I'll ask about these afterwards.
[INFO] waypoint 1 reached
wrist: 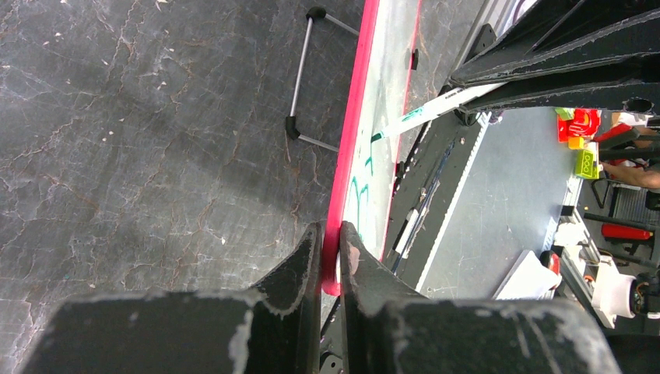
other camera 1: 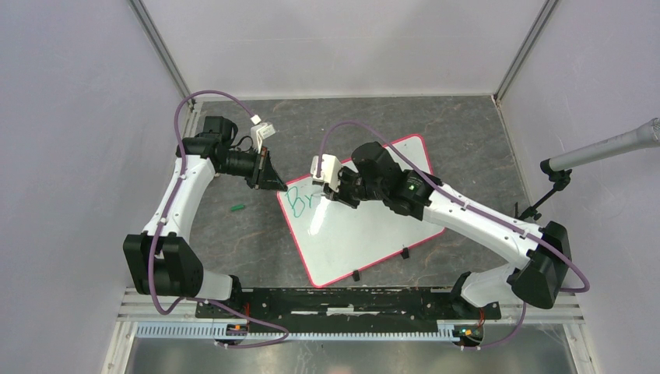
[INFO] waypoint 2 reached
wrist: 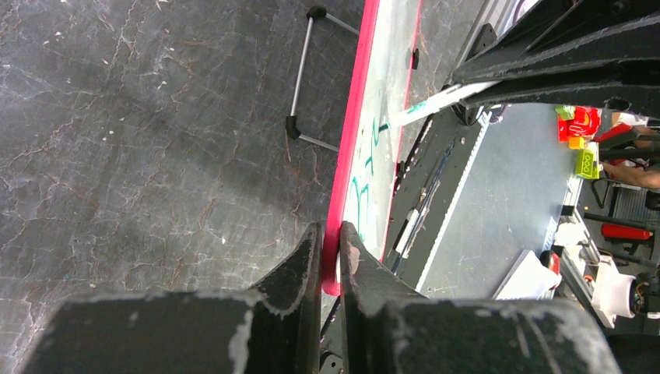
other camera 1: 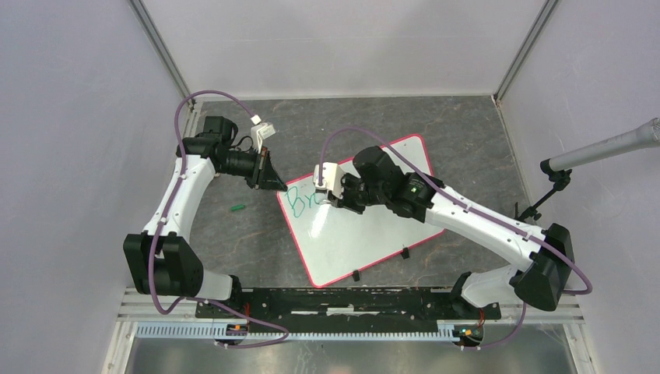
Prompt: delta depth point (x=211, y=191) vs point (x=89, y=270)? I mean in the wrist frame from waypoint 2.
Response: 5.6 cm

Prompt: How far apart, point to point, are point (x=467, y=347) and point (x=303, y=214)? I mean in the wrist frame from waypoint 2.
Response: 35.1 cm

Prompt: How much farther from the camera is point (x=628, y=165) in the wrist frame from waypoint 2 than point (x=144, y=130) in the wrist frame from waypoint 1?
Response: 294.7 cm

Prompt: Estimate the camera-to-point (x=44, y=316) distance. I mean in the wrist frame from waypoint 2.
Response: 24.5 cm

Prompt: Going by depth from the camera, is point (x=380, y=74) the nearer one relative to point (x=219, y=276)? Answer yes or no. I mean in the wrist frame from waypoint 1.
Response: Yes

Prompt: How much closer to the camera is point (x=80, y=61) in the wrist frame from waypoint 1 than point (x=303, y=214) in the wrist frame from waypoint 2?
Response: 12.1 cm

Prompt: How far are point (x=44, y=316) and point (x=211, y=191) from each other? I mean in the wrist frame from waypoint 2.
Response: 15.2 cm

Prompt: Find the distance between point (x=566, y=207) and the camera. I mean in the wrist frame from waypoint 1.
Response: 81.8 cm

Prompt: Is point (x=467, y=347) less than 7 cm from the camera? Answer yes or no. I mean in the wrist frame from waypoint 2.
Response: Yes

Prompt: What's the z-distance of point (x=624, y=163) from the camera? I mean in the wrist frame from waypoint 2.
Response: 325.9 cm

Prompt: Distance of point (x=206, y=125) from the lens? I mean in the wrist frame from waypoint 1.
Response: 31.4 cm

